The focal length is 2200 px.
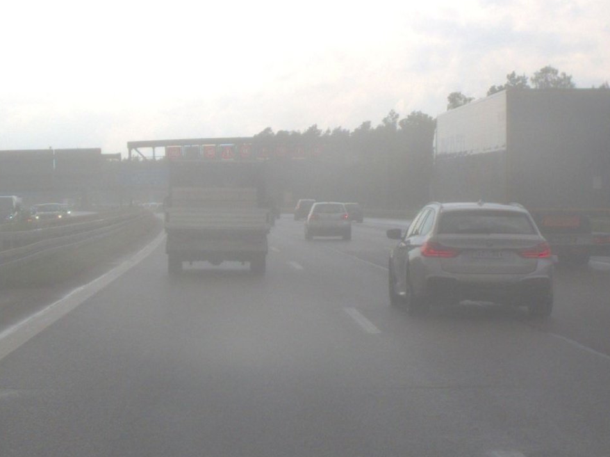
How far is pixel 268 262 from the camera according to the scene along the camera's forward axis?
138ft

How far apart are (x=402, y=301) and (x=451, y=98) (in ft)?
73.4

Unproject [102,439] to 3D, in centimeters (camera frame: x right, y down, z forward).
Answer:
(-128, 133, 1388)

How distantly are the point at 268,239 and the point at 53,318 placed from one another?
14.9 metres

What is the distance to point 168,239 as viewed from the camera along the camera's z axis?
41.8m

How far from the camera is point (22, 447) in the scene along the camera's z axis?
13440 mm

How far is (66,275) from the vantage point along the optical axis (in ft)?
126

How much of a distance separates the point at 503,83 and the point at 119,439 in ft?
115

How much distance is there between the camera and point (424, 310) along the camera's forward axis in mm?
26113

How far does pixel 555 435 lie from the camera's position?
14.1m

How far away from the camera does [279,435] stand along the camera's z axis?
1385 centimetres

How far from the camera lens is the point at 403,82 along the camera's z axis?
4854cm

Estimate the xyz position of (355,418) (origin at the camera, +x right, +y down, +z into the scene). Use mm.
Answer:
(347, 1309, 15192)

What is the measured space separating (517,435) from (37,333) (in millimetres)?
11099

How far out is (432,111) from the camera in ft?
159

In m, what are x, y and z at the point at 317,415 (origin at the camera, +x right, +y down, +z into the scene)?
(0.09, 1.29, 15.31)
